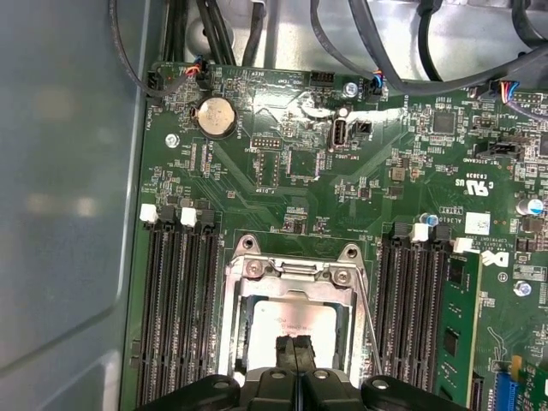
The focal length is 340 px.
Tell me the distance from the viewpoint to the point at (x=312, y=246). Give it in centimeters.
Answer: That's 18.3 centimeters.
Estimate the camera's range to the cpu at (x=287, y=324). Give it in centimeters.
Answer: The cpu at (x=287, y=324) sits about 17.4 centimeters away.
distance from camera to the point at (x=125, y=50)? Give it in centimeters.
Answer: The camera is 16.3 centimeters from the point at (x=125, y=50).
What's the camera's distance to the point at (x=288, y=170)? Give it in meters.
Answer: It's roughly 0.184 meters from the lens.
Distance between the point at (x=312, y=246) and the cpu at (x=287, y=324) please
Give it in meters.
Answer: That's roughly 0.043 meters.
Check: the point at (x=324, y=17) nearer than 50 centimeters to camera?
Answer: Yes
